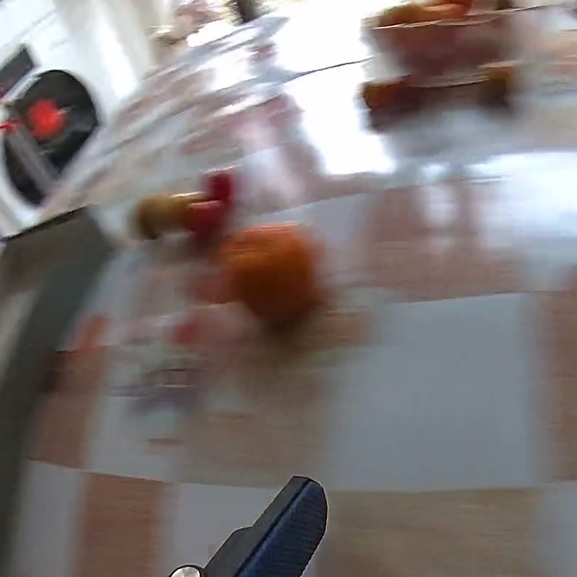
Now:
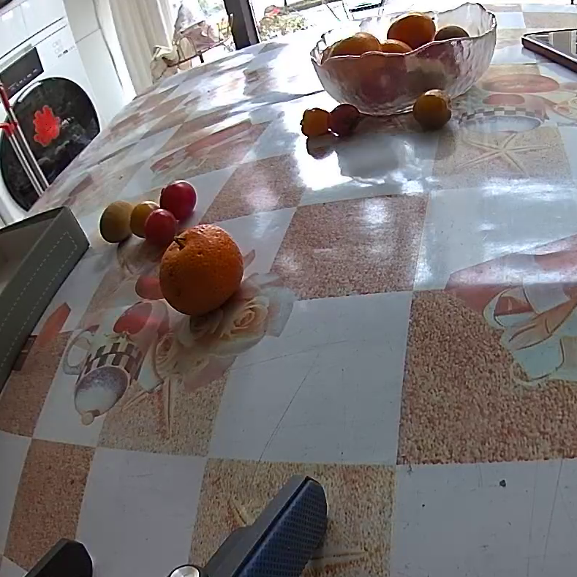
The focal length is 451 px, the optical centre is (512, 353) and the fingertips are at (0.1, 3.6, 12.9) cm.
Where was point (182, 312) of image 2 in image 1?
[262, 321]
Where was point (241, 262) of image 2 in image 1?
[315, 260]
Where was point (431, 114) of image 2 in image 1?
[493, 87]
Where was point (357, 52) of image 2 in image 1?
[410, 21]
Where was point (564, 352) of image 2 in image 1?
out of view
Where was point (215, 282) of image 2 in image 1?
[299, 285]
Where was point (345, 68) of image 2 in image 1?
[397, 38]
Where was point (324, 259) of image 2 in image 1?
[411, 253]
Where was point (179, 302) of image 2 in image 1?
[260, 310]
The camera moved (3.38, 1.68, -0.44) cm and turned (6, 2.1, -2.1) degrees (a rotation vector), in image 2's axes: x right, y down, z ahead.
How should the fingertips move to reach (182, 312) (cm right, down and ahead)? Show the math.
In image 1: (262, 321)
Lens distortion: too large to triangulate
Depth ≈ 14.4 cm
Right of the camera ≈ -13.2 cm
Down from the camera ≈ -1.6 cm
From the fingertips = (right, down, depth) - fingertips = (-13.2, -1.6, 14.4) - (0.1, 3.6, 12.9) = (-13.3, -5.2, 1.5) cm
Would closing now pinch that exact spot? no
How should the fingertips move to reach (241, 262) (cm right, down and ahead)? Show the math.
In image 1: (315, 260)
Lens distortion: too large to triangulate
Depth ≈ 15.5 cm
Right of the camera ≈ -10.9 cm
Down from the camera ≈ -3.7 cm
From the fingertips = (right, down, depth) - fingertips = (-10.9, -3.7, 15.5) - (0.1, 3.6, 12.9) = (-11.0, -7.3, 2.6) cm
Would closing now pinch that exact spot? no
